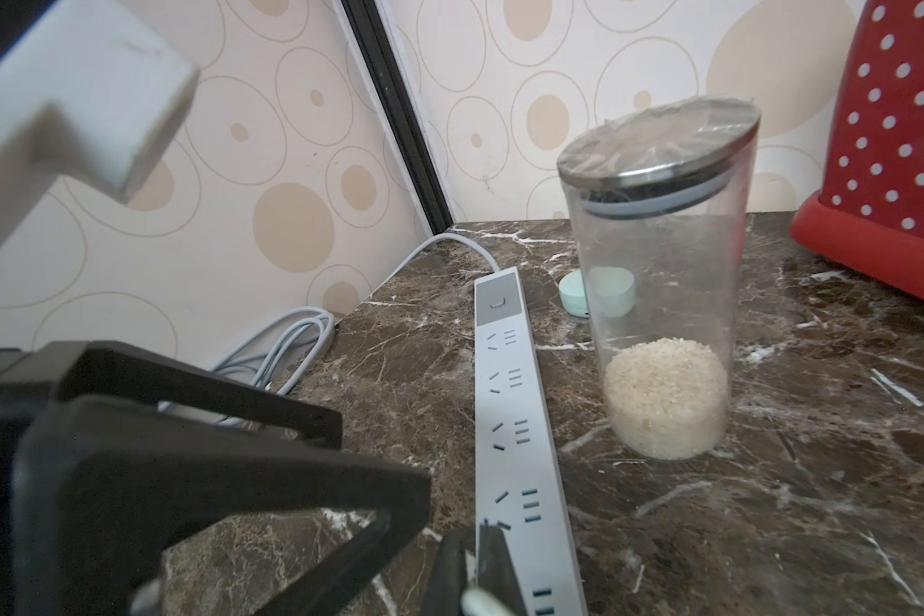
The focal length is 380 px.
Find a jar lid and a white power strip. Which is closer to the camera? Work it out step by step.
Jar lid: at (668, 142), depth ≈ 12.9 cm
White power strip: at (517, 476), depth ≈ 19.7 cm
Depths: 12.9 < 19.7
Closer: jar lid
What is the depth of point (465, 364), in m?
0.329
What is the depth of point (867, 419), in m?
0.191
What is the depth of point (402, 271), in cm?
52.6
